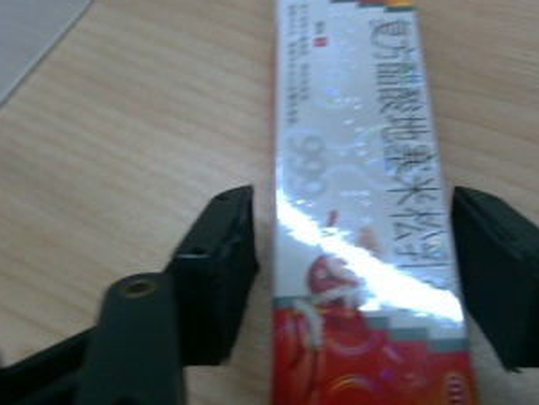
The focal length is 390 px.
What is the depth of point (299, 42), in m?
0.097
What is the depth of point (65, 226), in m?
0.114
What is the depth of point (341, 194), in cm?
8.0
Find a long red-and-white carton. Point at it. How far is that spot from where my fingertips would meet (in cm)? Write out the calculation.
Where the fingertips would meet: at (348, 212), depth ~ 11.2 cm
Long red-and-white carton: at (355, 137), depth ~ 8.5 cm
Forward = object depth - fingertip depth = 8.5 - 11.2 = -2.7 cm
Right of the fingertips ~ -0.1 cm
Down from the fingertips ~ -1.8 cm
Straight-line distance = sqrt(forward**2 + right**2 + down**2) = sqrt((-2.7)**2 + (-0.1)**2 + (-1.8)**2) = 3.2 cm
